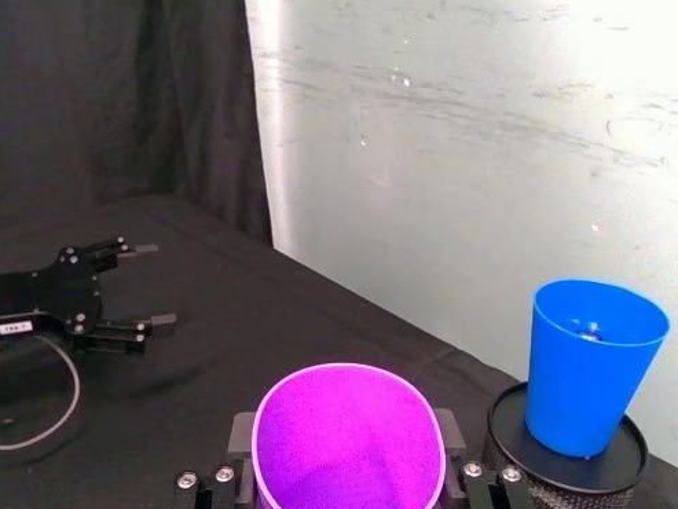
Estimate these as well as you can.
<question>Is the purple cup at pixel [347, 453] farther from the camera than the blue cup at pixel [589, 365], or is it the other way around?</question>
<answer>the blue cup</answer>
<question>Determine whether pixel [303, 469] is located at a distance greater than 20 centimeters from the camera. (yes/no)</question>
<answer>no</answer>
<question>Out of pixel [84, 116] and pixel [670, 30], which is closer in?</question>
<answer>pixel [670, 30]</answer>
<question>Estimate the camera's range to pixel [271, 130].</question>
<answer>110 centimeters</answer>
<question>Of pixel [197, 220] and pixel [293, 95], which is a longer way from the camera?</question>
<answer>pixel [293, 95]</answer>
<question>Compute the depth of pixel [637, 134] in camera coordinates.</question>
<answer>64 centimeters</answer>
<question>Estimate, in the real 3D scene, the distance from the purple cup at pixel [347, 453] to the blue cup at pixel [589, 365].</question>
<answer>15 centimeters</answer>
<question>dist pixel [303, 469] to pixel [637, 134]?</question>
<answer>62 centimeters</answer>
